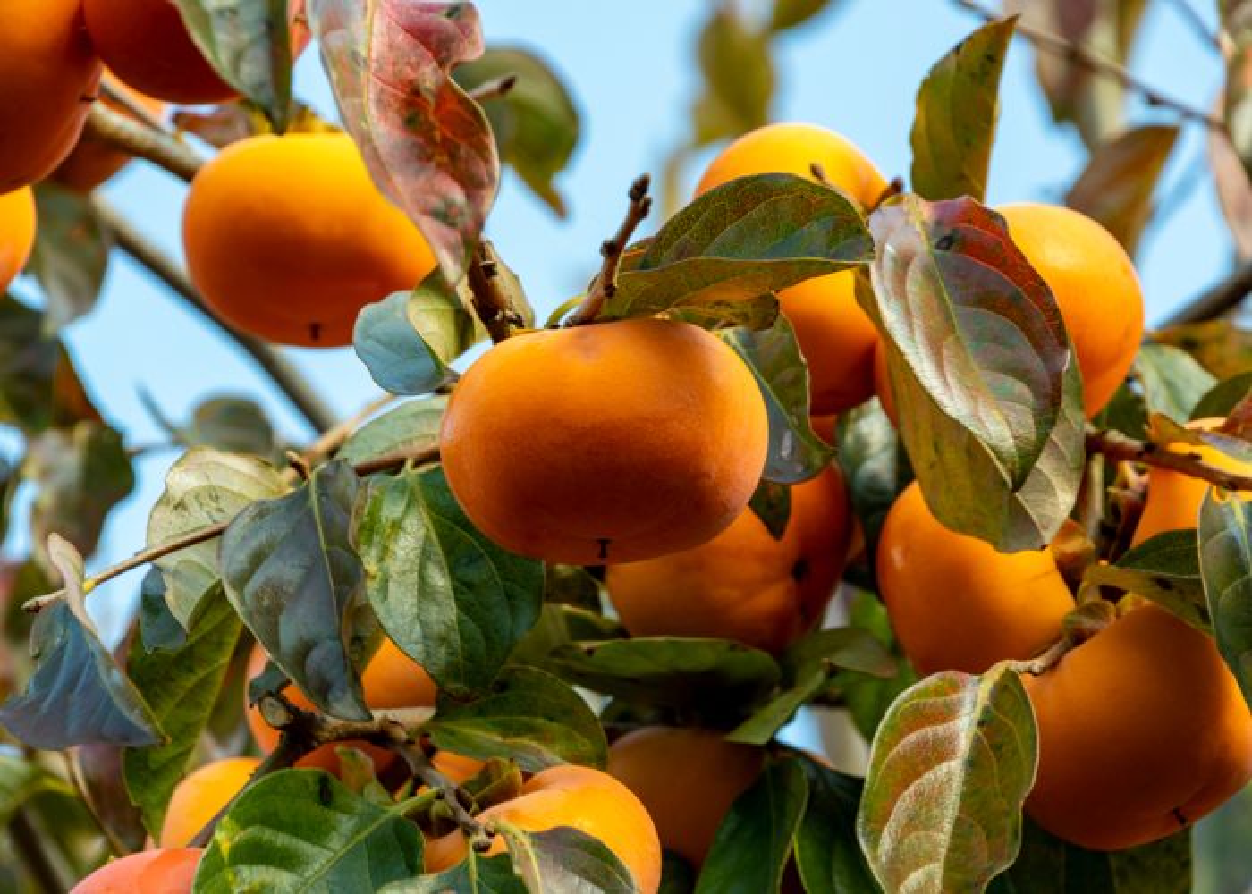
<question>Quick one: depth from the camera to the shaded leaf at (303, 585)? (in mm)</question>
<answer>614 millimetres</answer>
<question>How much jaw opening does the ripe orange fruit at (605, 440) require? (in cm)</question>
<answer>6.8 centimetres</answer>
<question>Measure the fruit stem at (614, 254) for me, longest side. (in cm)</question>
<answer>3.5 centimetres</answer>
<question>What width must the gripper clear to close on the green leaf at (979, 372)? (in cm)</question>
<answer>4.0 centimetres</answer>
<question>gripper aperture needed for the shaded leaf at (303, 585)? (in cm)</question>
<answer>3.0 centimetres</answer>
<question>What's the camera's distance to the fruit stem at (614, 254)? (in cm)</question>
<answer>60.3 centimetres</answer>
